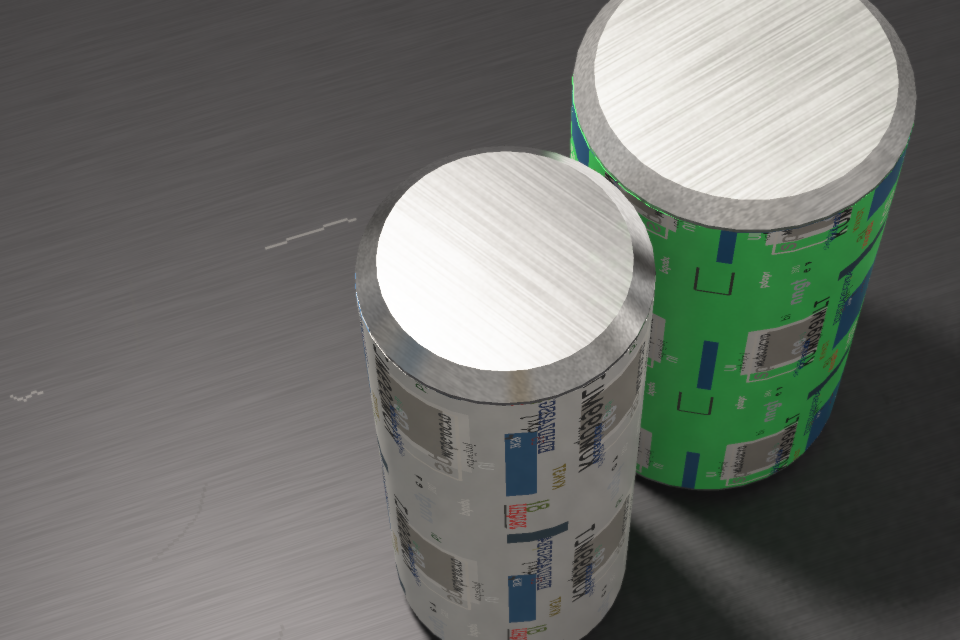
<question>Could you check if point <493, 605> is closer to the camera than 8 in?</question>
<answer>No</answer>
<question>Estimate the camera's range to point <470, 156>. I need it in inches.</question>
<answer>14 in</answer>
<question>From the camera's point of view, is point <406, 580> or the can seen at <746, 209> farther away?</question>
<answer>Point <406, 580></answer>
<question>Which sits further from the lens, point <567, 210> or point <245, 21>?</question>
<answer>Point <245, 21></answer>
<question>what is distance of point <672, 3> to the camera
I need it in inches.</question>
<answer>15 in</answer>
<question>I want to know how far point <759, 352> is from the camera. I need it in inches.</question>
<answer>16 in</answer>
